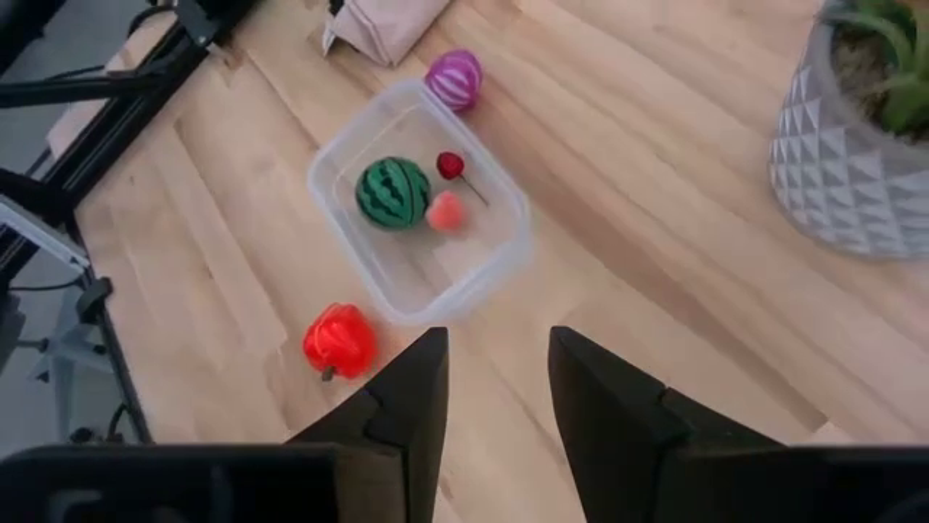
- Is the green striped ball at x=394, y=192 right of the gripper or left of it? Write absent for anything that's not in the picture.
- I'd say left.
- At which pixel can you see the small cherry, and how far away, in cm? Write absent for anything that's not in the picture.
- x=452, y=167, 40.4 cm
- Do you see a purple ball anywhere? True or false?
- True
